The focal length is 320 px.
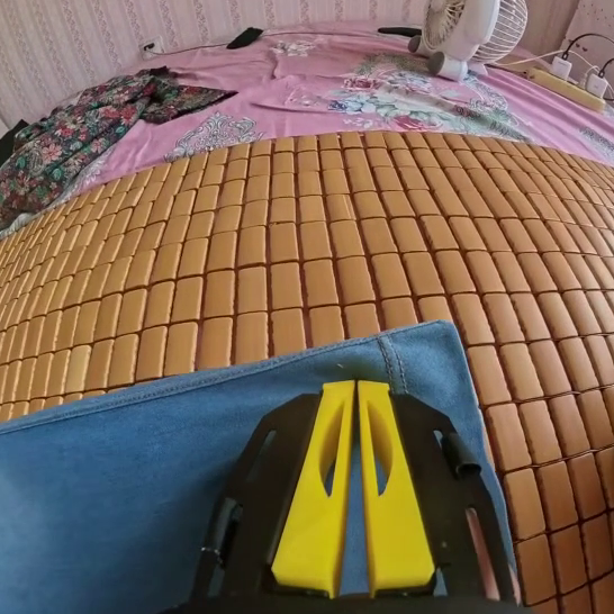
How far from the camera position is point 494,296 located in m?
0.20

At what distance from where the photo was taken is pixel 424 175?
287 millimetres

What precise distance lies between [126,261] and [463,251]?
0.924ft

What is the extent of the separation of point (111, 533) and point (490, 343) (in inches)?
10.32

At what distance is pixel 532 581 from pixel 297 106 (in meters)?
0.56

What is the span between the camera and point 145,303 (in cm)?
23.5

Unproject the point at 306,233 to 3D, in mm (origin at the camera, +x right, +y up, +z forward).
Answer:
(-1, 58, 249)

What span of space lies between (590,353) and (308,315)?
20.0 centimetres

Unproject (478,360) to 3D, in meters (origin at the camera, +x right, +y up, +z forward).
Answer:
(0.104, -0.029, 0.171)

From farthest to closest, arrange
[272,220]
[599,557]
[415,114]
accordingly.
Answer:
[415,114] → [272,220] → [599,557]

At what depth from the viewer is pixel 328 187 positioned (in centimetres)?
28.3

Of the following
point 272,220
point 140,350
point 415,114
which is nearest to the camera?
point 140,350

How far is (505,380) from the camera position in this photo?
0.531 feet

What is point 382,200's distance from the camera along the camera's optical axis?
26.8 cm

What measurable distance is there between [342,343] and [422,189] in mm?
179

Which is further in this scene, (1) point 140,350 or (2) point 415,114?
(2) point 415,114

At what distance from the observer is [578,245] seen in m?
0.22

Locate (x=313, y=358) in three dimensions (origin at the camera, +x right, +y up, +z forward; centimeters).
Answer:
(0.3, -2.8, 17.7)

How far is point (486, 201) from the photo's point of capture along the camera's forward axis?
0.854 ft

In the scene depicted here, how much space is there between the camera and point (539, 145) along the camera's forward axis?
33.4cm

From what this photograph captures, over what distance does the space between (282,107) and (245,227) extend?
0.27 meters

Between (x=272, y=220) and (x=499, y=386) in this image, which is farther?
(x=272, y=220)

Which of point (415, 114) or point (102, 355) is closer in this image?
point (102, 355)
